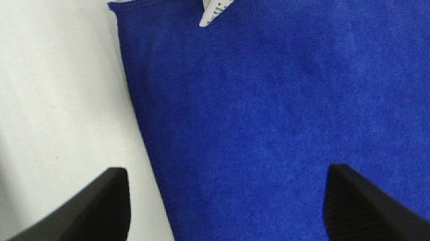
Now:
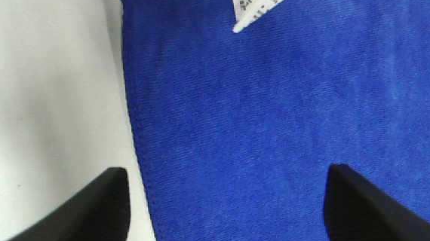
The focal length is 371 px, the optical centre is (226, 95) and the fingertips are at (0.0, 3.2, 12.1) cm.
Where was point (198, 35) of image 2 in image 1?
[178, 33]
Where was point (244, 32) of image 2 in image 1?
[216, 28]
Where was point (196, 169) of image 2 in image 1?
[189, 141]
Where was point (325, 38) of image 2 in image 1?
[285, 25]
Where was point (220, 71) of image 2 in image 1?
[199, 60]
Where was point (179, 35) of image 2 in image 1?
[163, 35]
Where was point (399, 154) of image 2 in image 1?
[375, 121]
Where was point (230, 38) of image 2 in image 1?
[205, 34]
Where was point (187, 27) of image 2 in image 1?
[169, 28]
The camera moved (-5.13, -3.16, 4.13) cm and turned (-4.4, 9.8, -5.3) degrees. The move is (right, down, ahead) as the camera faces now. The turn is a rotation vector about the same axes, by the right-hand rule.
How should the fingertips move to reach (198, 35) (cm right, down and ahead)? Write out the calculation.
Match in image 1: (178, 33)
Lens distortion: small
Corrected for the turn = (178, 33) rotated by (4.4, -9.8, 5.3) degrees = (118, -7)
Shift in x = 118 − 198 = -80 px
Pixels from centre = 118 − 226 = -108 px
Depth = (focal length × move right − pixels from centre × move ahead) ÷ shift = (371 × (-5.13) − (-108) × 4.13) ÷ (-80) = (-1903.23 − (-446.04)) ÷ (-80) = -1457.19 ÷ (-80) = 18.2 cm
Right of the camera = (x − centre x) × depth ÷ focal length = (198 − 226) × 18.2 ÷ 371 = -1.4 cm
Down from the camera = (y − centre y) × depth ÷ focal length = (35 − 95) × 18.2 ÷ 371 = -2.9 cm
From the fingertips = (right, down, depth) − fingertips = (-1.4, -2.9, 18.2) − (0.0, 3.2, 12.1) = (-1.4, -6.1, 6.1) cm
Between the fingers? no
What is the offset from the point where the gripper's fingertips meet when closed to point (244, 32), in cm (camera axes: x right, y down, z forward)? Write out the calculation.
Match in image 1: (216, 28)
Lens distortion: small
Corrected for the turn = (216, 28) rotated by (4.4, -9.8, 5.3) degrees = (159, -7)
Shift in x = 159 − 244 = -85 px
Pixels from centre = 159 − 226 = -67 px
Depth = (focal length × move right − pixels from centre × move ahead) ÷ shift = (371 × (-5.13) − (-67) × 4.13) ÷ (-85) = (-1903.23 − (-276.71)) ÷ (-85) = -1626.52 ÷ (-85) = 19.1 cm
Right of the camera = (x − centre x) × depth ÷ focal length = (244 − 226) × 19.1 ÷ 371 = 0.9 cm
Down from the camera = (y − centre y) × depth ÷ focal length = (32 − 95) × 19.1 ÷ 371 = -3.2 cm
From the fingertips = (right, down, depth) − fingertips = (0.9, -3.2, 19.1) − (0.0, 3.2, 12.1) = (0.9, -6.4, 7.0) cm
Between the fingers? no
